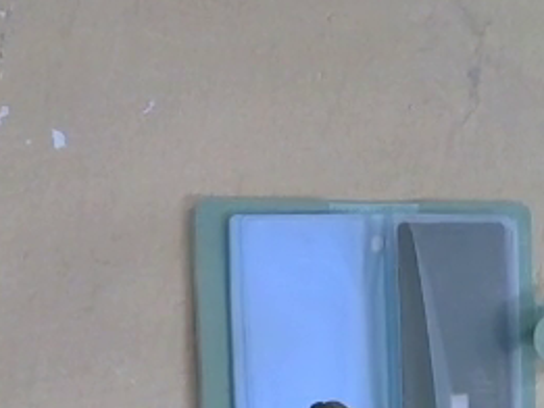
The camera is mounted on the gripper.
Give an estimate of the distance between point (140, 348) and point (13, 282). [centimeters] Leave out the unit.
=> 5.3
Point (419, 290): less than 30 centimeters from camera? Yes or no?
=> no
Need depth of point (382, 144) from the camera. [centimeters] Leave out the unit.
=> 38.0
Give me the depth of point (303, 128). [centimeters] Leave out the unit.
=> 36.3
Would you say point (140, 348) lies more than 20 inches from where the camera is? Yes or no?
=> no
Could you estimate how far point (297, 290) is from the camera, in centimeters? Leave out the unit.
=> 34.6
